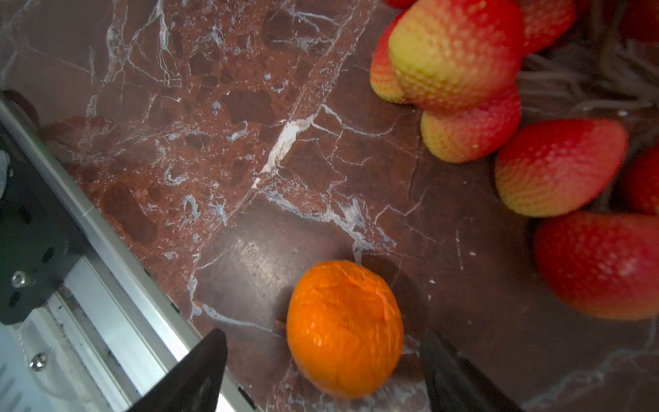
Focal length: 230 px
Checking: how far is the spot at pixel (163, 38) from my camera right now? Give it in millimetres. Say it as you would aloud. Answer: One hundred sixty-six millimetres
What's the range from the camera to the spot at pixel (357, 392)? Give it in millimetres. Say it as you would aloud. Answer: Eighty-one millimetres
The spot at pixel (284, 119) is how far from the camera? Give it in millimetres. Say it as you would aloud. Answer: One hundred forty-two millimetres
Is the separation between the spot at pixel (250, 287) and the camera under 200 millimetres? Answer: Yes
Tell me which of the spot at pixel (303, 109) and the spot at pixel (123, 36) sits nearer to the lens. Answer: The spot at pixel (303, 109)
